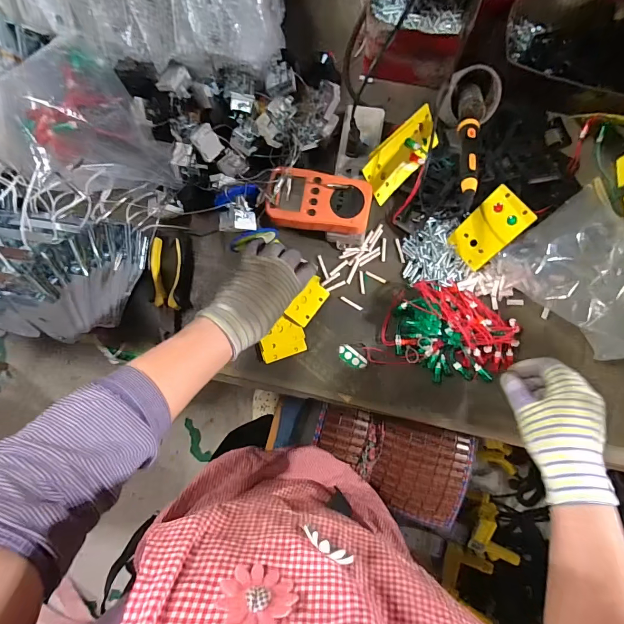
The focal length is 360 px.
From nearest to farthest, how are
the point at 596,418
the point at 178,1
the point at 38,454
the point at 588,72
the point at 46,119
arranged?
the point at 38,454
the point at 596,418
the point at 178,1
the point at 46,119
the point at 588,72

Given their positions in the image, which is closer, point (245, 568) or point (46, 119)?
point (245, 568)

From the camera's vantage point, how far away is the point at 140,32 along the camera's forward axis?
1.449ft

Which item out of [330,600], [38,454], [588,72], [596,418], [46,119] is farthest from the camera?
[588,72]

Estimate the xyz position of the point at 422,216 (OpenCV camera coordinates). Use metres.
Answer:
(0.153, -0.131, 0.500)

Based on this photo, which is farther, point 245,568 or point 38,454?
point 38,454

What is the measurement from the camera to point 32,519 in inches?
8.75

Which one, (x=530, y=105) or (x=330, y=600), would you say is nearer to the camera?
(x=330, y=600)

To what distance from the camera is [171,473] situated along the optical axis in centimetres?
119.3

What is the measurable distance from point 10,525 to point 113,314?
297mm

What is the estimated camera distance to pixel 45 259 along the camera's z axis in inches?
13.82

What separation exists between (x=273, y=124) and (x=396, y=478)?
2.163 ft

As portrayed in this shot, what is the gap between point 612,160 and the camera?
500mm

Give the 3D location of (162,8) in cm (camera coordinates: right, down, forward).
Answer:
(-16.4, -33.3, 42.3)

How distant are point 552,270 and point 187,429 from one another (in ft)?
3.802

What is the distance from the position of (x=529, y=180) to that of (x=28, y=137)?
606 millimetres

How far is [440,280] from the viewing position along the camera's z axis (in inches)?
19.42

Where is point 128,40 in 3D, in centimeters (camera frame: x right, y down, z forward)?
(-21.5, -31.6, 44.8)

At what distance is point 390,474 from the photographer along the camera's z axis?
707mm

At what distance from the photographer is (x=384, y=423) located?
0.720 m

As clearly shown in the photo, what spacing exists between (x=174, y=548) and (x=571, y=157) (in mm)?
637

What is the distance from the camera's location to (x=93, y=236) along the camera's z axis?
1.320ft

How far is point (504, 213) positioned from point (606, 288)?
168 mm
